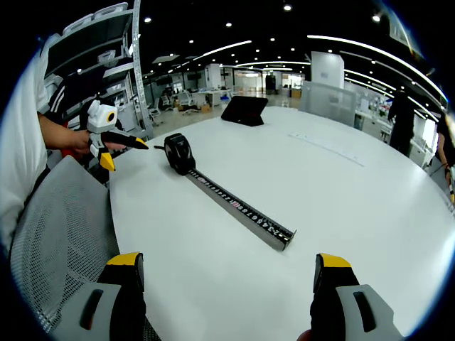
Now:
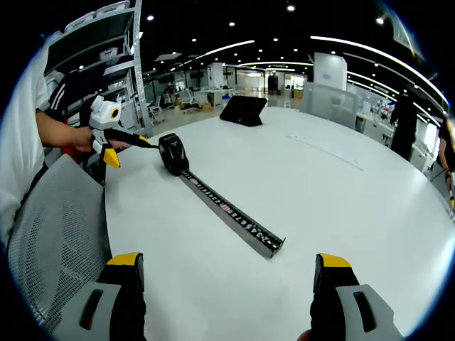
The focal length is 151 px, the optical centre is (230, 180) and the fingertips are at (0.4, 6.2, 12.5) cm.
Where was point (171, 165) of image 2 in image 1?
[178, 165]
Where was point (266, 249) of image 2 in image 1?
[278, 241]
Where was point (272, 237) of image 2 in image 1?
[283, 230]
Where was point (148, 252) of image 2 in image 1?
[149, 253]
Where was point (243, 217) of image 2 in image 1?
[254, 212]
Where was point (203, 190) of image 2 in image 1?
[212, 187]
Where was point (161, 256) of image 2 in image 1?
[162, 255]
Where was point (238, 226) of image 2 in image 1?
[249, 222]
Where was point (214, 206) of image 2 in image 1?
[224, 203]
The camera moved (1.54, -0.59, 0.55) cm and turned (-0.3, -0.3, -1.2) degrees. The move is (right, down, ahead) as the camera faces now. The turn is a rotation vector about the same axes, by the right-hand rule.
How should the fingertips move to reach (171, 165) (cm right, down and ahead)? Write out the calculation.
Match in image 1: (178, 165)
Lens distortion: small
With the camera's turn undone = (178, 165) rotated by (0.3, 0.3, 1.2) degrees = (179, 163)
Parallax in x = 179 - 171 = 8 px, too small to triangulate
Estimated depth ≈ 31.5 cm
Right of the camera ≈ -12.9 cm
Down from the camera ≈ -3.2 cm
Offset = (right, down, depth) - fingertips = (-12.9, -3.2, 31.5) - (0.4, 6.2, 12.5) = (-13.3, -9.4, 19.0) cm
Between the fingers? no
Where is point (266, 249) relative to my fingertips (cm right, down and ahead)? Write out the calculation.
Match in image 1: (278, 241)
Lens distortion: too large to triangulate
Estimated depth ≈ 16.9 cm
Right of the camera ≈ 4.5 cm
Down from the camera ≈ 8.5 cm
Offset = (right, down, depth) - fingertips = (4.5, 8.5, 16.9) - (0.4, 6.2, 12.5) = (4.1, 2.3, 4.4) cm
Between the fingers? no
